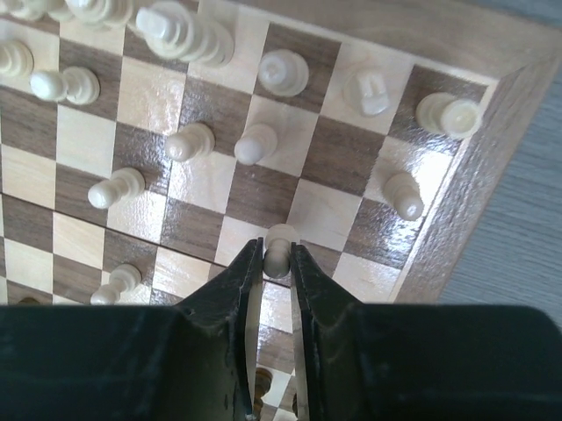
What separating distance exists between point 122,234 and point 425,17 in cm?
17.4

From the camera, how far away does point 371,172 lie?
15.4 cm

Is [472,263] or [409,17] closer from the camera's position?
[409,17]

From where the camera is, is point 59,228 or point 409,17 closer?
point 409,17

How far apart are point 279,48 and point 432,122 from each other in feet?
0.224

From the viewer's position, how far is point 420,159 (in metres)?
0.150

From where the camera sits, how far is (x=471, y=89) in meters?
0.137

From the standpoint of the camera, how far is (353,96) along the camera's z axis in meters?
0.121

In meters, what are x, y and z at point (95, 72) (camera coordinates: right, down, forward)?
(-0.086, -0.063, 0.156)

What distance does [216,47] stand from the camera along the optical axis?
0.429ft

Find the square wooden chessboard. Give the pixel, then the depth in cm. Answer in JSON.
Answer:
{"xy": [479, 167], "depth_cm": 14.7}

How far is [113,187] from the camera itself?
0.152 m

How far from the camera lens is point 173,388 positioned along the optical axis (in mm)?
41

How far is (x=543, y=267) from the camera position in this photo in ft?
0.603

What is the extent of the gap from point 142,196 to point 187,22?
0.098 metres

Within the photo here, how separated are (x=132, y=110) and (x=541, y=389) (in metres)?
0.172

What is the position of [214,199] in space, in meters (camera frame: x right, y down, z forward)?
(-0.033, -0.005, 0.169)

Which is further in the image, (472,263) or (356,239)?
(472,263)
